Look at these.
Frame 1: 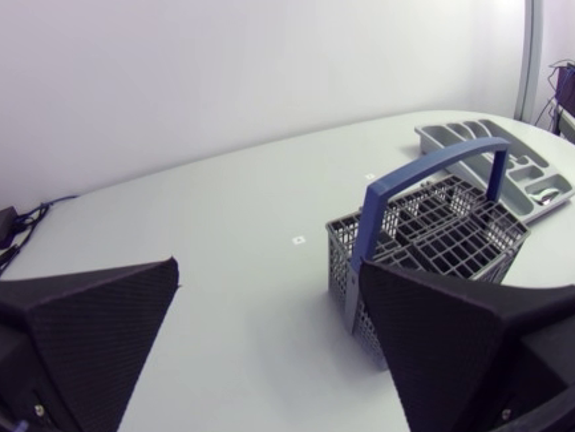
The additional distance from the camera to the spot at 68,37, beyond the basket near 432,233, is 14.6 centimetres.
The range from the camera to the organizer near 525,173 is 52.0 centimetres.
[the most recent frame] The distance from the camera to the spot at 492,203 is 32.0 centimetres.
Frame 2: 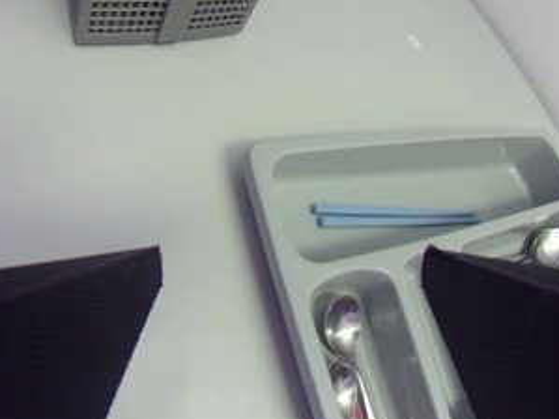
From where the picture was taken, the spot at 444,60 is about 47.7 centimetres away.
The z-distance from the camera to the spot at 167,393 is 20.7 centimetres.
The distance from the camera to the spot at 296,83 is 34.4 centimetres.
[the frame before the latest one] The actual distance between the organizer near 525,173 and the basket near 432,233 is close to 45.5 centimetres.
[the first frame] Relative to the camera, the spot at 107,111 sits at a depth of 58.5 centimetres.
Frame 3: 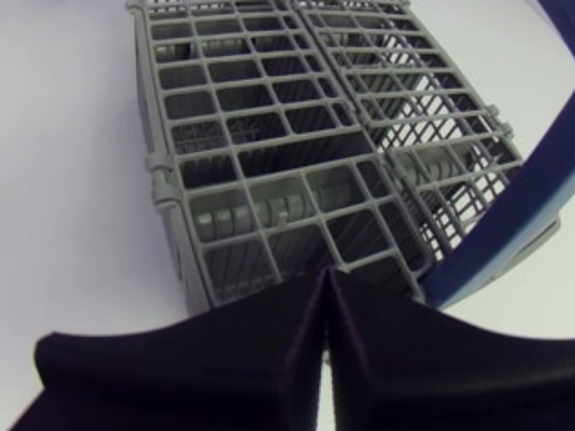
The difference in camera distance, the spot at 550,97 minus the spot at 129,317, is 21.0 centimetres.
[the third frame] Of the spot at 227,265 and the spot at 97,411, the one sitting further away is the spot at 227,265.
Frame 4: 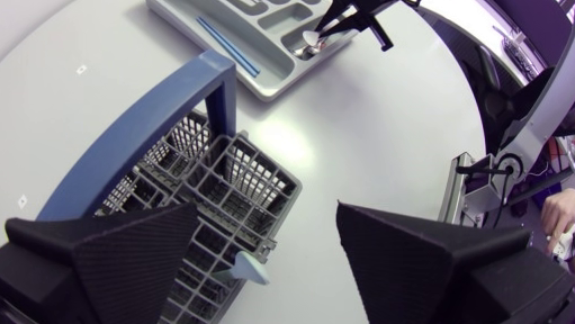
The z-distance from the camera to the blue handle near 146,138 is 8.0 centimetres.
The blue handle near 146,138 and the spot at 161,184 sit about 9.5 centimetres from each other.
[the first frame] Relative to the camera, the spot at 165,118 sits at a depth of 65.2 centimetres.
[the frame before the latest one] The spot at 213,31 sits 16.4 centimetres from the camera.
